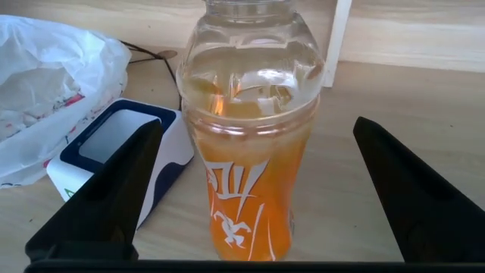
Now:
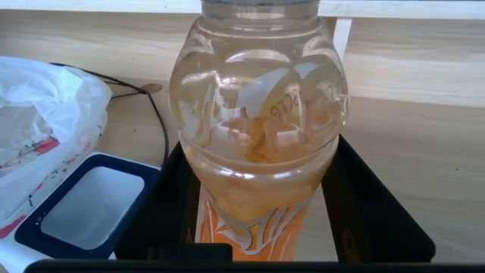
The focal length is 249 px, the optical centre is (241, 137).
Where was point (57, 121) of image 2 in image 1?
[84, 80]
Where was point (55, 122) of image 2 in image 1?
[82, 80]
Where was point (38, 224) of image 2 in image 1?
[77, 149]
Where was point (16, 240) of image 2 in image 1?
[61, 159]
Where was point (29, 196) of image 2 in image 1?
[66, 136]
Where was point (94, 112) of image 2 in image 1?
[116, 70]
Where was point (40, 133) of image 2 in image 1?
[69, 90]
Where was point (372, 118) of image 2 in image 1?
[376, 82]
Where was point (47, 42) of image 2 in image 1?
[70, 10]
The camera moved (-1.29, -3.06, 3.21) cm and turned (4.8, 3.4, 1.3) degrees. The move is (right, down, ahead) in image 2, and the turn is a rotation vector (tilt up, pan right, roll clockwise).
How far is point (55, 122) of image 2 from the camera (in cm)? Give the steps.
Match in image 1: (82, 80)
Lens distortion: small
Corrected for the turn = (82, 80) rotated by (-4.8, -3.4, -1.3) degrees = (62, 104)
Shift in y = 104 - 122 = -18 px
Pixels from centre = 104 - 137 = -33 px
Depth = (focal length * move down - pixels from centre * move ahead) / shift = (249 * (-3.06) - (-33) * 3.21) / (-18) = (-761.94 - (-105.93)) / (-18) = -656.01 / (-18) = 36.4 cm
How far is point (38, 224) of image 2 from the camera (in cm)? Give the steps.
Match in image 1: (77, 149)
Lens distortion: small
Corrected for the turn = (77, 149) rotated by (-4.8, -3.4, -1.3) degrees = (54, 175)
Shift in y = 175 - 224 = -49 px
Pixels from centre = 175 - 137 = 38 px
Depth = (focal length * move down - pixels from centre * move ahead) / shift = (249 * (-3.06) - 38 * 3.21) / (-49) = (-761.94 - 121.98) / (-49) = -883.92 / (-49) = 18.0 cm
